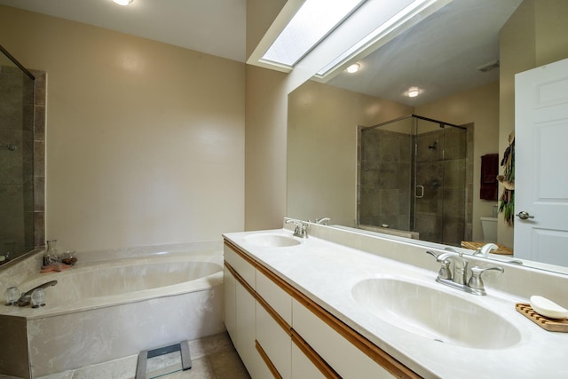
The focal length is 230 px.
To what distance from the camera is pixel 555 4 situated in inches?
27.2

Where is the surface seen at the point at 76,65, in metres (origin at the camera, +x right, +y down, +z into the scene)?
(-1.91, -1.14, 2.16)

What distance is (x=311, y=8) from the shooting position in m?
1.42

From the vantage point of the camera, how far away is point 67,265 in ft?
6.71

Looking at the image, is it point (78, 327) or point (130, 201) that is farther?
point (130, 201)

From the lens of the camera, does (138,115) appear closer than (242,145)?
Yes

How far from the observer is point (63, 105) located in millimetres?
2121

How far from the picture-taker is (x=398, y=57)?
121 cm

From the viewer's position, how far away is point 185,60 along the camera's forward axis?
258 centimetres

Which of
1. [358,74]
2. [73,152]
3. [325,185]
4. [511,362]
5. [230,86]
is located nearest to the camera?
[511,362]

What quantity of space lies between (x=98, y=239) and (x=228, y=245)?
1.49 m

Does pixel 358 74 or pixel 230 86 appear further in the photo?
pixel 230 86

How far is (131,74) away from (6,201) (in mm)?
1506

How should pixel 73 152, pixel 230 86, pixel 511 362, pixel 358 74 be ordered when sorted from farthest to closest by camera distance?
pixel 230 86
pixel 73 152
pixel 358 74
pixel 511 362

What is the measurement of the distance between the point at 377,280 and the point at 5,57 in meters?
2.97

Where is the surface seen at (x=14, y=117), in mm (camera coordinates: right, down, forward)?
(-2206, -589, 1922)

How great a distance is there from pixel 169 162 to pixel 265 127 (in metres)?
1.11

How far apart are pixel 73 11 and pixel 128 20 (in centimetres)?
42

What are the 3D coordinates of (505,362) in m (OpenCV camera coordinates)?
(0.41, 0.32, 0.44)

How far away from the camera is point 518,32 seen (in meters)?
0.79

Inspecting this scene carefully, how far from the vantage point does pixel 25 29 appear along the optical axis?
6.57 feet

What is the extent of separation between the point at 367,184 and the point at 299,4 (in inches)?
43.0

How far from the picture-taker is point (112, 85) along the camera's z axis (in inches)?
89.7
